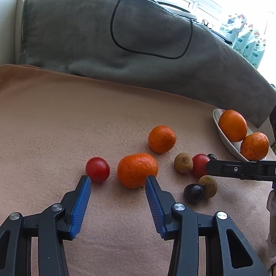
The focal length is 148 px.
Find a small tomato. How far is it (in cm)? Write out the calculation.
Position in the image: (97, 169)
Endpoints: (89, 159), (105, 179)
Size in pixels = √((105 − 89)² + (179 − 159)²) = 26 px
Actual size ≈ 2.5 cm
Depth = focal length × actual size / size in pixels = 148 × 2.5 / 26 = 14.2 cm
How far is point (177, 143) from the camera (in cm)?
21.4
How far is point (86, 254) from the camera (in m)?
0.09
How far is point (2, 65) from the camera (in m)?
0.18
